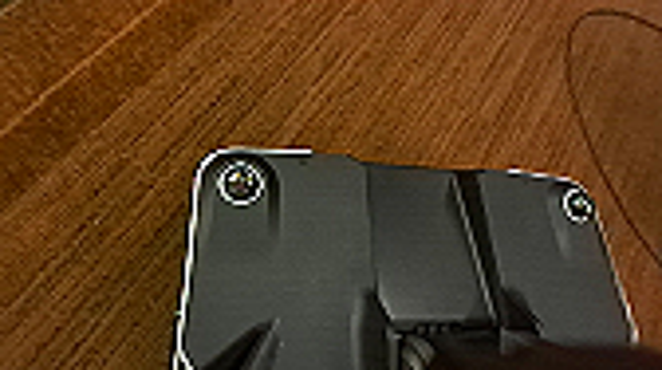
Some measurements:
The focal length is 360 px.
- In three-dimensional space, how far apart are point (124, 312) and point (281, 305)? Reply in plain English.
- It's about 37.3 cm.
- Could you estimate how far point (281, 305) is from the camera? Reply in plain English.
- I'd estimate 41.4 cm.
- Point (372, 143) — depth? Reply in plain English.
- Maybe 84.4 cm.
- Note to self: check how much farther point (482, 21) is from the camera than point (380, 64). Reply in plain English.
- It's 14.3 cm farther away.
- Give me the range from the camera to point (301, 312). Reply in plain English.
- Maybe 41.6 cm.
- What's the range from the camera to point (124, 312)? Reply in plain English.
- Depth: 61.8 cm.
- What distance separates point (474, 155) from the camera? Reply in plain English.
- It's roughly 92.3 cm from the lens.
